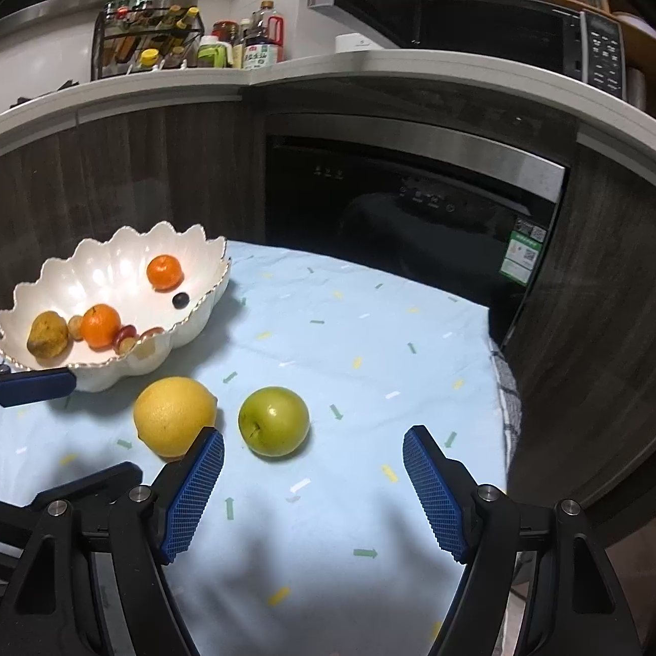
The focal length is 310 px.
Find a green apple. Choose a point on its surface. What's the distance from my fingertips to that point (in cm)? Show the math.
Where the fingertips would meet: at (314, 433), depth ≈ 12.9 cm
Green apple: at (273, 418), depth ≈ 18.8 cm
Forward = object depth - fingertip depth = 18.8 - 12.9 = 5.9 cm
Right of the fingertips ≈ -2.5 cm
Down from the fingertips ≈ 0.7 cm
Distance = √(forward² + right² + down²) = √(5.9² + (-2.5)² + 0.7²) = 6.4 cm
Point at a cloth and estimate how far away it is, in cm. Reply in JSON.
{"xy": [382, 353], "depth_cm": 29.6}
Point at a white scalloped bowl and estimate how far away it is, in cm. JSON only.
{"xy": [107, 272], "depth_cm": 35.1}
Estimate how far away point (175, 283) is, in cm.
35.0
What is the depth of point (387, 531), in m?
0.165
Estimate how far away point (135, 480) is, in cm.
11.3
